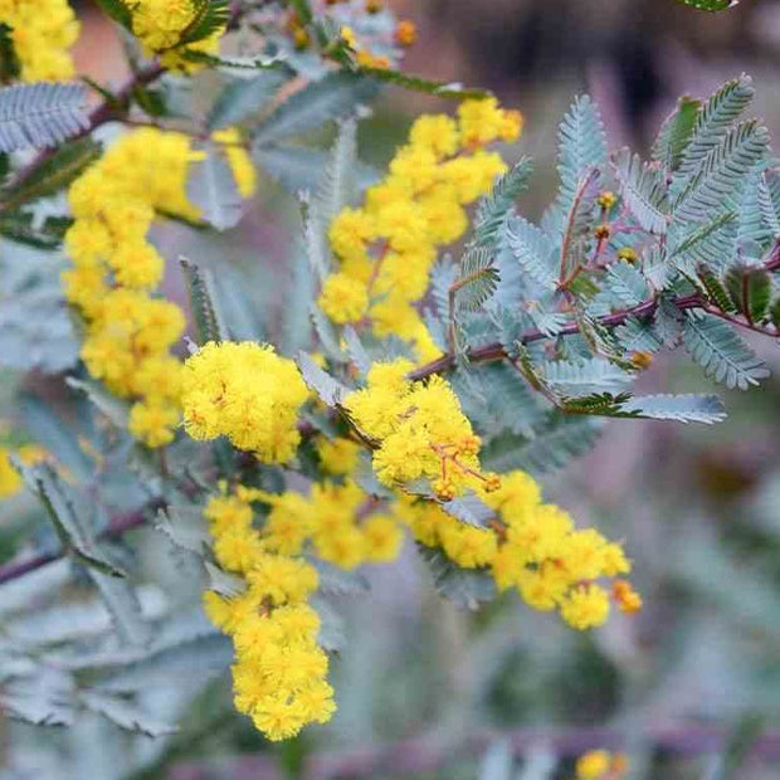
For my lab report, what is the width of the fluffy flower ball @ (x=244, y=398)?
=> 17 millimetres
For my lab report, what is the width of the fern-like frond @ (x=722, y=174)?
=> 6 millimetres
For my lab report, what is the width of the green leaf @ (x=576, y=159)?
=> 6 millimetres
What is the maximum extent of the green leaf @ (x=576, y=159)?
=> 19 millimetres
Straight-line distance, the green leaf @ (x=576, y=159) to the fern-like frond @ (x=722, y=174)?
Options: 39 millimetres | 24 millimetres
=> 24 millimetres
